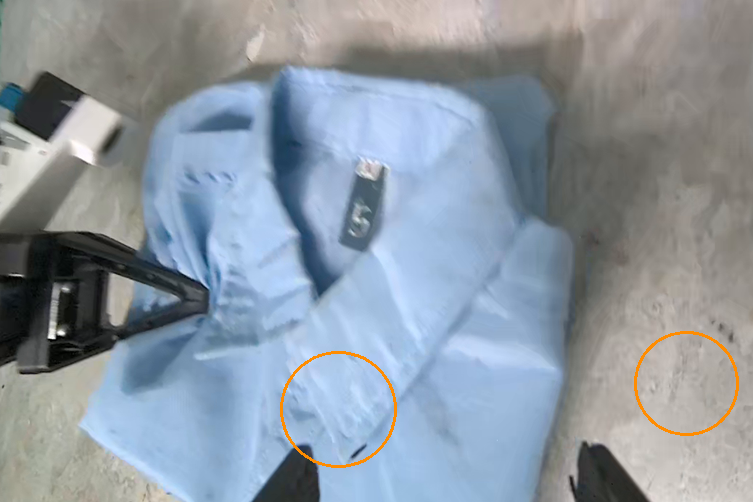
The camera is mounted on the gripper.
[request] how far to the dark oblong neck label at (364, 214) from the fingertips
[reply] About 14.8cm.
